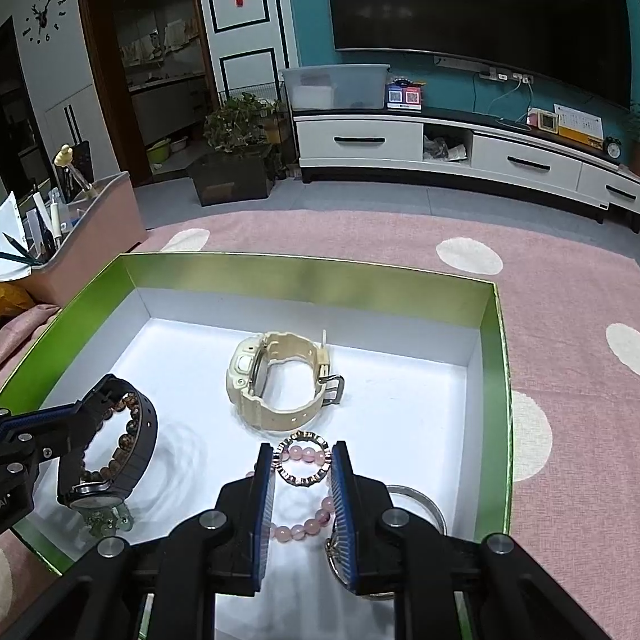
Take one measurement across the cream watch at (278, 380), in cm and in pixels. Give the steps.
Actual span ≈ 6.4 cm
Edge pixels: (230, 400), (329, 360)
Span in pixels = sqrt((329 - 230)^2 + (400 - 360)^2) = 107 px
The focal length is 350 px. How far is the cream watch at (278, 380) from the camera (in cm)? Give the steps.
Distance from the camera = focal length * actual span / span in pixels = 350 * 6.4 / 107 = 20.9 cm
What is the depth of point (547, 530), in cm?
14.3
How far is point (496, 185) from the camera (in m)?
1.362
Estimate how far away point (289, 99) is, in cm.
127.5
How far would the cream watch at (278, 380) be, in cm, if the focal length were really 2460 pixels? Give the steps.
Distance from the camera = focal length * actual span / span in pixels = 2460 * 6.4 / 107 = 147.1 cm
